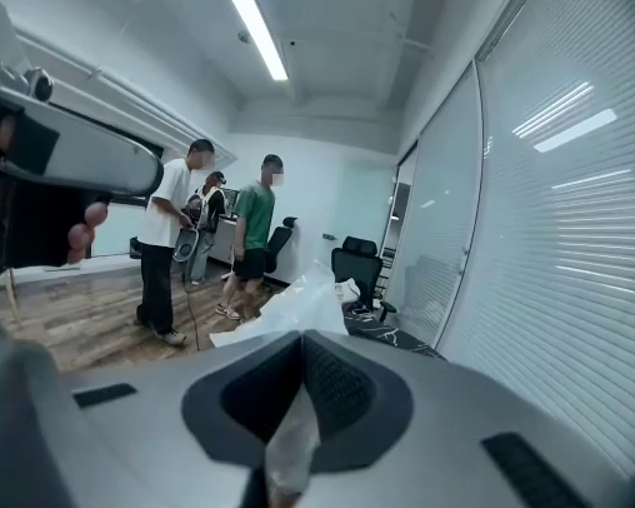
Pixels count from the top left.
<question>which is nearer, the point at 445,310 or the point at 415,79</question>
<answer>The point at 445,310.</answer>
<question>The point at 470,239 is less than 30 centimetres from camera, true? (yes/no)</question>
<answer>No.</answer>
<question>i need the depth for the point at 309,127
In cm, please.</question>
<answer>281 centimetres.</answer>
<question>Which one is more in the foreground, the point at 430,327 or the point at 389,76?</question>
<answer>The point at 430,327.</answer>
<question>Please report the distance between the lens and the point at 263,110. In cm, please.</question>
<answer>290 centimetres.</answer>
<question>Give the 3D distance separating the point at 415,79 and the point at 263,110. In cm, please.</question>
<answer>270 centimetres.</answer>
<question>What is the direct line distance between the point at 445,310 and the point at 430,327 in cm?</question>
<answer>14 centimetres.</answer>
